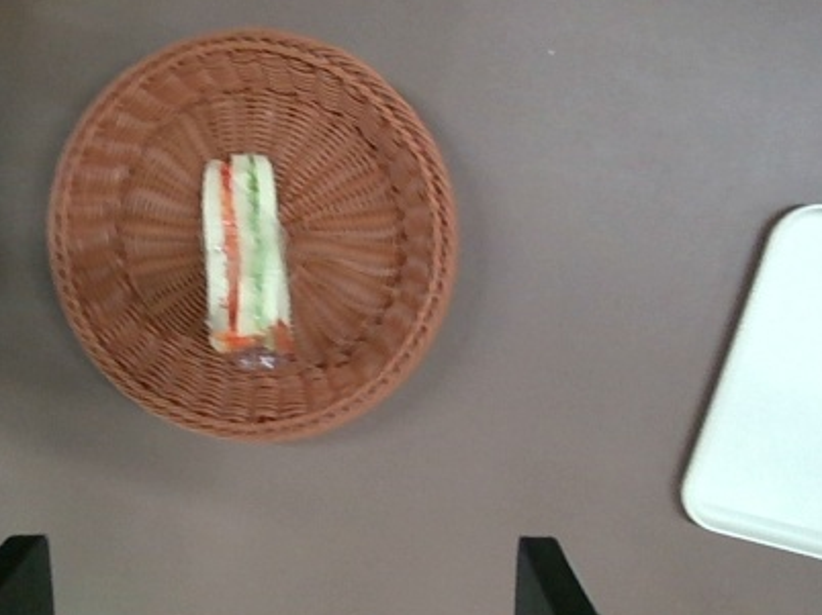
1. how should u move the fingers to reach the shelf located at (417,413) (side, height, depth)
I can't find the shelf in this picture.
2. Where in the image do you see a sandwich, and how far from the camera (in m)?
(244,254), 0.530 m
